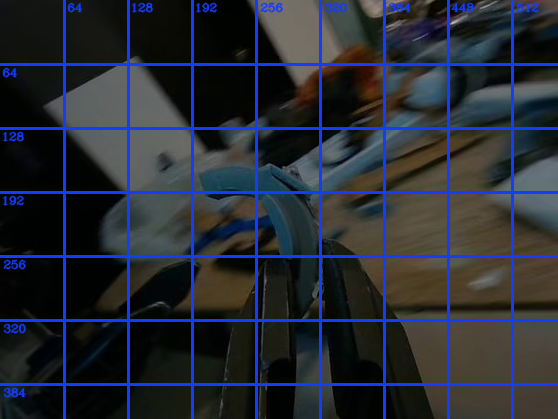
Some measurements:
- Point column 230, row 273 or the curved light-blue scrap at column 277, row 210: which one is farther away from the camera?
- point column 230, row 273
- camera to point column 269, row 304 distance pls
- 0.079 metres
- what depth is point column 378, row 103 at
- 0.485 metres
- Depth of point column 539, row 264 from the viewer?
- 0.215 metres
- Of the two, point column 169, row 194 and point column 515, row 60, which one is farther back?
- point column 169, row 194
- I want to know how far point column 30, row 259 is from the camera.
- 0.226 metres
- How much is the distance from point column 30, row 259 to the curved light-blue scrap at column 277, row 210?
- 0.201 metres
